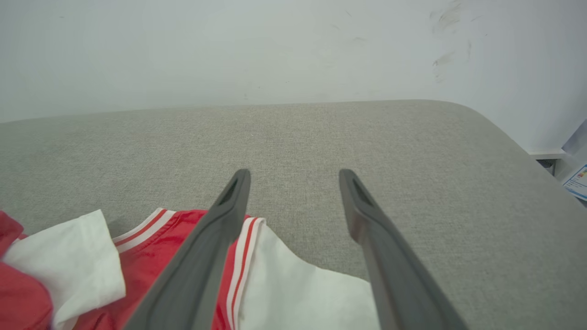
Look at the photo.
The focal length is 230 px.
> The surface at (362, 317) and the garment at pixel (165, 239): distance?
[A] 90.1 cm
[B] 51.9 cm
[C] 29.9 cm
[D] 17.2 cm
[D]
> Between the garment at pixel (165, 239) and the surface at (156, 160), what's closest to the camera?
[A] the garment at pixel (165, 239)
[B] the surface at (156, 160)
[A]
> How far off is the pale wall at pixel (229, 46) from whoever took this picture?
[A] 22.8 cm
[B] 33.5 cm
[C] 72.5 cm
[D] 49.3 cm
[D]
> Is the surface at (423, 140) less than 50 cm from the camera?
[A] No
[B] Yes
[B]
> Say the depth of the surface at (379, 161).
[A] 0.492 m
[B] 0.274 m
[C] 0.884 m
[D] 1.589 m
[B]
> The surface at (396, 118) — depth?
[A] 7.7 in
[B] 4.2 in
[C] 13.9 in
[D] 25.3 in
[C]
